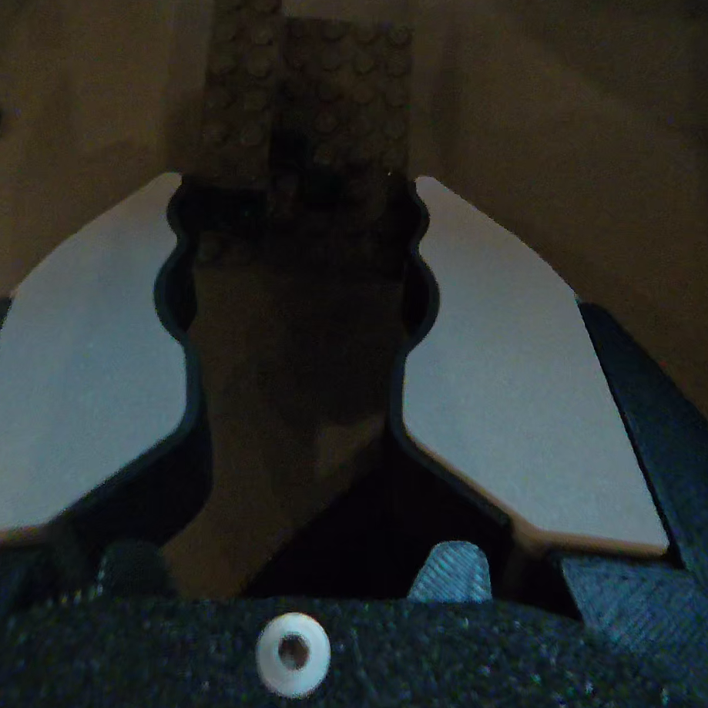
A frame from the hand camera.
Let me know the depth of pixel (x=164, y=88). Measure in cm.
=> Somewhere near 15.5 centimeters.
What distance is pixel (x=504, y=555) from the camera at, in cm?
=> Close to 7.2 centimeters.
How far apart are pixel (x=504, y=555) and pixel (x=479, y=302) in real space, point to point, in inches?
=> Roughly 1.4 inches in a straight line.
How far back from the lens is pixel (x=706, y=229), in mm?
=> Depth: 178 millimeters.
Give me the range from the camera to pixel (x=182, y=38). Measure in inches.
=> 6.1 inches from the camera.
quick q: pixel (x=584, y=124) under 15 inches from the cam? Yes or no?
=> Yes
